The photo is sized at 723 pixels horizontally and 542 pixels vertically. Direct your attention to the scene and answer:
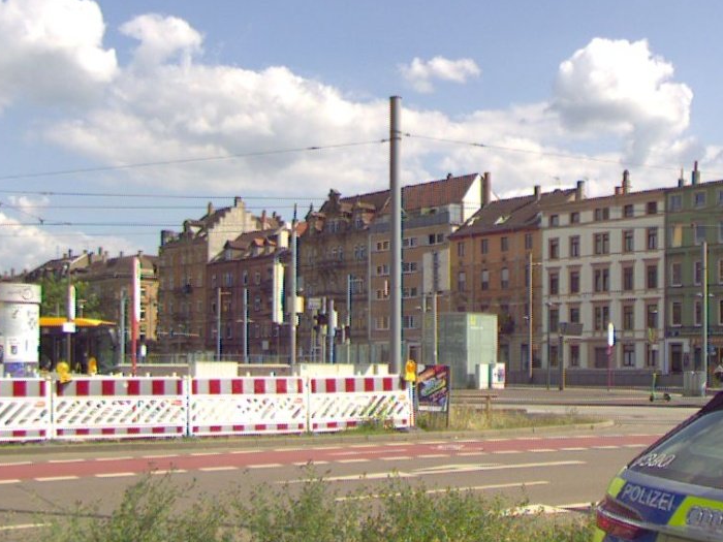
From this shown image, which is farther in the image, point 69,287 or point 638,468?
point 69,287

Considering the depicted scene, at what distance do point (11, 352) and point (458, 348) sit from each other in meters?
38.1

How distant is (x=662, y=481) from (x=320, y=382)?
14801 mm

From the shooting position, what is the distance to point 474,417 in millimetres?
20282

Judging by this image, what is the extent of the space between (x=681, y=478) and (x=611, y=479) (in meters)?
0.30

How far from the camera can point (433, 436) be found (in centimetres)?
1691

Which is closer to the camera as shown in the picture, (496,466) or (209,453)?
(496,466)

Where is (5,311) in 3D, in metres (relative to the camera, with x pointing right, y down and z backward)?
(-7.30, 0.83, -21.31)

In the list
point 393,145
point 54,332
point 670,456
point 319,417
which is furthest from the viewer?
point 54,332

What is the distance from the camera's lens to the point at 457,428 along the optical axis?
18.4 metres

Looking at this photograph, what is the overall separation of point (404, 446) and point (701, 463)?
1196 centimetres

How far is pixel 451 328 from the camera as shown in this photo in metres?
57.7

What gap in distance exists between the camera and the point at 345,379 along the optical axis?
1842 cm

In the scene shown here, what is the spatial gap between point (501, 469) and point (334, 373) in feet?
19.9

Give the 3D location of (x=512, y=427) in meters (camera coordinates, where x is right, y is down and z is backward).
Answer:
(2.84, 2.85, -18.84)

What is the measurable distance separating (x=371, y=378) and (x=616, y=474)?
15.0 meters

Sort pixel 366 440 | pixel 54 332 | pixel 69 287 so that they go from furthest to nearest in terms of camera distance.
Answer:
pixel 54 332
pixel 69 287
pixel 366 440

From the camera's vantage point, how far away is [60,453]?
1418cm

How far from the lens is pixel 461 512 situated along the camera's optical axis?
726cm

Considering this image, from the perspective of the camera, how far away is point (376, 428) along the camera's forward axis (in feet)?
59.5

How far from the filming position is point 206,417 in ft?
56.3

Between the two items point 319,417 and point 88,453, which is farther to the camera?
point 319,417

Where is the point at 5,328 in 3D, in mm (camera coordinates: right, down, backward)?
(-7306, 1170, -21292)
